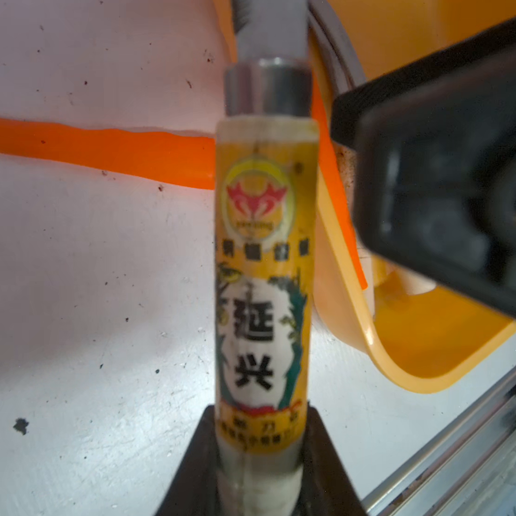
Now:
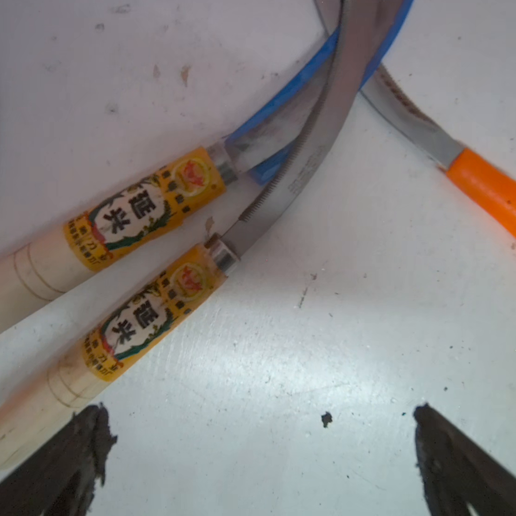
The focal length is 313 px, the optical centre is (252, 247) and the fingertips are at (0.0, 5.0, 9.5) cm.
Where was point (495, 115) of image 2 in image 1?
[4, 78]
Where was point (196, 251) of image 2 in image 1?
out of view
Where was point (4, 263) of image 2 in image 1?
out of view
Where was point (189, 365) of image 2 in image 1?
out of view
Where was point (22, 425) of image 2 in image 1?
out of view
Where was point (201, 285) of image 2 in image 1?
out of view
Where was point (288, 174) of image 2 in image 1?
out of view
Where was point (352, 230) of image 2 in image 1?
out of view
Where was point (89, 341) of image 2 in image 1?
out of view
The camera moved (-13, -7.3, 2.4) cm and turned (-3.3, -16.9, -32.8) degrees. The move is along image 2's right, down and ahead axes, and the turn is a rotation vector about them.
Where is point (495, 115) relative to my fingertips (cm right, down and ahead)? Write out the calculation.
In image 1: (4, 78)
Lens distortion: small
With the camera's turn undone = (4, 78) rotated by (3.3, 16.9, 32.8) degrees = (235, 1)
Disparity in x = 235 − 495 = -260 px
Pixels from centre = 235 − 252 = -17 px
Depth = (focal length × move right − pixels from centre × move ahead) ÷ disparity = (313 × (-13) − (-17) × 2.4) ÷ (-260) = (-4069 − (-40.8)) ÷ (-260) = -4028.2 ÷ (-260) = 15.5 cm
Right of the camera ≈ 12.1 cm
Down from the camera ≈ -6.1 cm
Offset = (right, down, depth) − fingertips = (12.1, -6.1, 15.5) − (0.0, 5.0, 9.5) = (12.1, -11.1, 6.0) cm
Between the fingers? no
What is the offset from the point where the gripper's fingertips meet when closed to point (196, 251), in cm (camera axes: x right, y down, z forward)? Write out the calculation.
In image 1: out of view, so can't triangulate
Depth by eye ≈ 13.4 cm
Right of the camera = (x − centre x) × depth ÷ focal length = (196 − 252) × 13.4 ÷ 313 = -2.4 cm
Down from the camera = (y − centre y) × depth ÷ focal length = (251 − 247) × 13.4 ÷ 313 = 0.2 cm
Offset = (right, down, depth) − fingertips = (-2.4, 0.2, 13.4) − (0.0, 5.0, 9.5) = (-2.4, -4.8, 3.9) cm
Between the fingers? no
